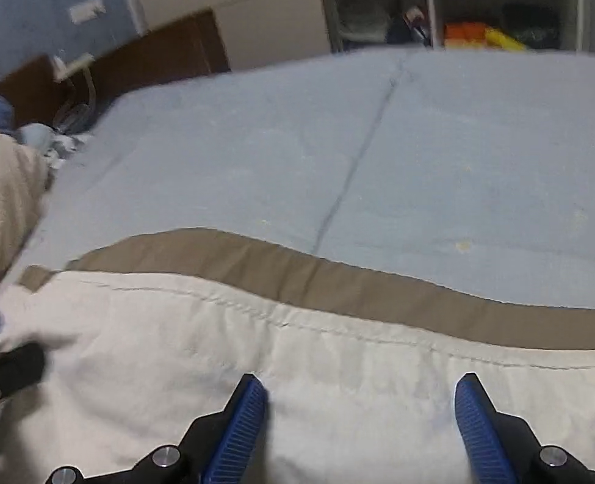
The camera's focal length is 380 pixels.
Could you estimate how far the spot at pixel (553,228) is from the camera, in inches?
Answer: 10.1 inches
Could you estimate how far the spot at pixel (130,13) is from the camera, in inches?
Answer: 56.3 inches
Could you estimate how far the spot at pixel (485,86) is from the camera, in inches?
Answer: 19.3 inches
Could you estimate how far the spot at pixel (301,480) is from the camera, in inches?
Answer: 4.0 inches
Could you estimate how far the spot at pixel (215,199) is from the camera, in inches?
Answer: 17.2 inches
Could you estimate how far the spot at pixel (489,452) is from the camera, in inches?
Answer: 2.9 inches
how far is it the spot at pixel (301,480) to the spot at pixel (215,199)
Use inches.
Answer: 14.6 inches
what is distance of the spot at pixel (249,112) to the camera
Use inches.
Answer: 25.0 inches
